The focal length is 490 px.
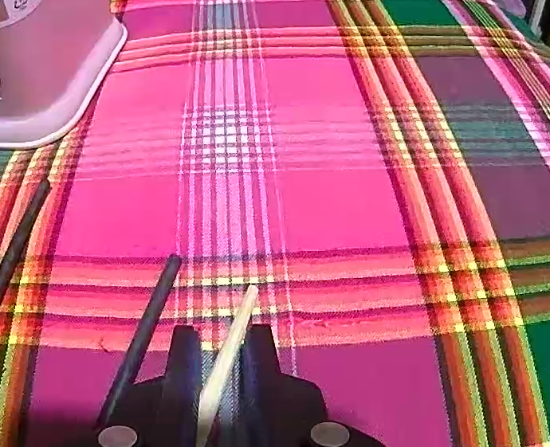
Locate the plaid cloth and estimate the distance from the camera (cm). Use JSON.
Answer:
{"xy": [379, 162], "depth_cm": 16.7}

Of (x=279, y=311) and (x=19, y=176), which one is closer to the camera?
(x=279, y=311)

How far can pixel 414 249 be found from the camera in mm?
145

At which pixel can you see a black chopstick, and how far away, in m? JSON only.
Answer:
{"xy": [144, 331], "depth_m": 0.128}

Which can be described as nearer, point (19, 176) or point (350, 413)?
point (350, 413)

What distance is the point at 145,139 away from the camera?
0.173m

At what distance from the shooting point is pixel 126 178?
16.1cm

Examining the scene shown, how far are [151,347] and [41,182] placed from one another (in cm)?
7.8

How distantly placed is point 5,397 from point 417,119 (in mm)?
169

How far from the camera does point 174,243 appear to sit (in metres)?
0.145

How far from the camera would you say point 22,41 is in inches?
5.73

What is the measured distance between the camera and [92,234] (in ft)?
0.481

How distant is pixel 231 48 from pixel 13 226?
12.4 cm

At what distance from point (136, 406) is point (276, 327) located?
0.050 metres

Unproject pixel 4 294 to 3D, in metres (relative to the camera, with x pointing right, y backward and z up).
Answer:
(-0.081, -0.132, -0.022)

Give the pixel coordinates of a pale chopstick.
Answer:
(233,346)

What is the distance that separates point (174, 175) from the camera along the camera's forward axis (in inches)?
6.38

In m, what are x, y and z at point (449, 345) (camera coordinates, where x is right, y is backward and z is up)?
(0.049, -0.126, -0.033)

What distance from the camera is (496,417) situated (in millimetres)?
113

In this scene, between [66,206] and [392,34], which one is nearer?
[66,206]
